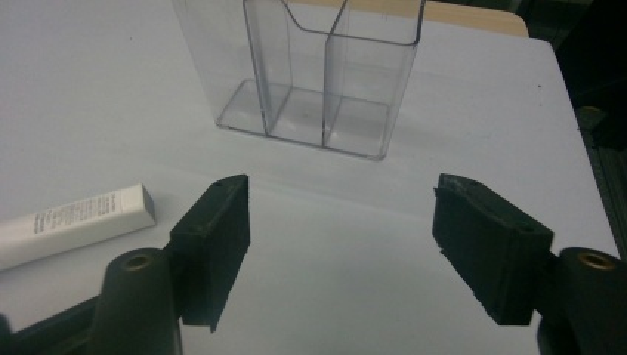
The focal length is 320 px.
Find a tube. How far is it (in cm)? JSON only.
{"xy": [70, 222], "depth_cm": 16.6}
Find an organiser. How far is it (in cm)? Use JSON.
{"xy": [318, 73], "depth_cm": 17.5}
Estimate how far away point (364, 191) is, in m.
0.205
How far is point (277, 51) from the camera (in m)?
0.175
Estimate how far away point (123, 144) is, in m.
0.229
